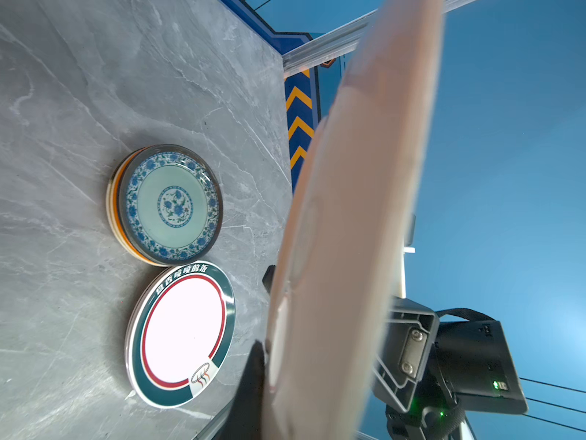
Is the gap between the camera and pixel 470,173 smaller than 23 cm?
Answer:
No.
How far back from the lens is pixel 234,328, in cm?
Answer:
43 cm.
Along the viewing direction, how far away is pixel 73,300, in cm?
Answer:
25 cm.
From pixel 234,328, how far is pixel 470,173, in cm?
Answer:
58 cm.
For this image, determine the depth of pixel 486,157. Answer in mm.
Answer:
553 mm.
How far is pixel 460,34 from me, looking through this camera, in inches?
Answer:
22 in.
